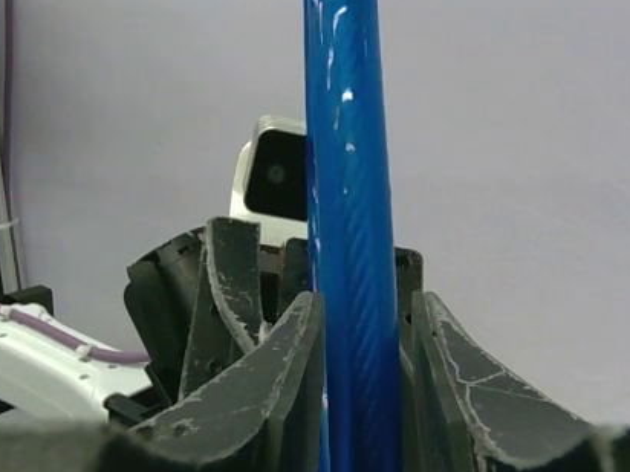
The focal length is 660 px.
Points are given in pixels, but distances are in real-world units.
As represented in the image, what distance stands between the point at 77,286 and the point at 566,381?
22.17 inches

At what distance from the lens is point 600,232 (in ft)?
2.266

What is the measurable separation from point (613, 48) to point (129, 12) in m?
0.490

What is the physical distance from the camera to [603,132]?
26.10 inches

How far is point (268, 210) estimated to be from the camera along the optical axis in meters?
0.312

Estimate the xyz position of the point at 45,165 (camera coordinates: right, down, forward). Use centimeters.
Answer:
(-28.3, -7.5, 72.7)

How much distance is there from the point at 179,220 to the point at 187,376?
0.493 metres

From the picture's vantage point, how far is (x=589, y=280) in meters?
0.705

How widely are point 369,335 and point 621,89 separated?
2.084ft

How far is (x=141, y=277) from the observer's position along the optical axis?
357 mm

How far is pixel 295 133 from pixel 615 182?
0.494 metres

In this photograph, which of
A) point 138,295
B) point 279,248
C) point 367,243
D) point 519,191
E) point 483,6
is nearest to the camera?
point 367,243

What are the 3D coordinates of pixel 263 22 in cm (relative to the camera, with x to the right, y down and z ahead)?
(-4.9, -21.5, 66.7)

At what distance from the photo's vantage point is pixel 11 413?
1.647 feet

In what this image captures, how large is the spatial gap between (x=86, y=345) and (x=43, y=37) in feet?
1.237

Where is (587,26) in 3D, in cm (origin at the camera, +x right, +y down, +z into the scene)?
(27.5, -21.1, 63.8)

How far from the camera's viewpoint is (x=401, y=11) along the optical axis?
65.4 cm

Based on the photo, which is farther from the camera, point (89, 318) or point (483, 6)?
point (89, 318)

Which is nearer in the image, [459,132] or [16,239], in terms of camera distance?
[459,132]

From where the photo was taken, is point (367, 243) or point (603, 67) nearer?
point (367, 243)

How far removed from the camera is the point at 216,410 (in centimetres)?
8.4

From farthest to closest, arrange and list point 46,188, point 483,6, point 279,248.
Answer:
point 46,188, point 483,6, point 279,248

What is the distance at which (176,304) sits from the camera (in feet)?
1.144
